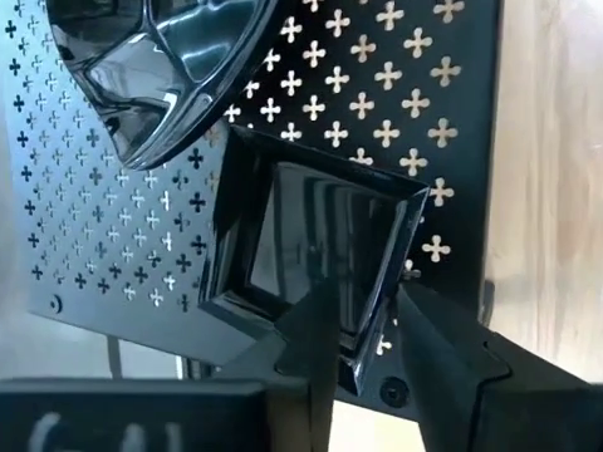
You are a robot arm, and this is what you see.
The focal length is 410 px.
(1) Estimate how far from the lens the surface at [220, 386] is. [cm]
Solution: Roughly 3.6cm.
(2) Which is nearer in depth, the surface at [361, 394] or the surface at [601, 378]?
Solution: The surface at [361, 394].
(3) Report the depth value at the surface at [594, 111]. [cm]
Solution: Roughly 19.6cm.
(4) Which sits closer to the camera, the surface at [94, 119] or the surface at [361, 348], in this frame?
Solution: The surface at [361, 348].
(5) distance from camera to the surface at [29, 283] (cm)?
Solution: Roughly 21.4cm.
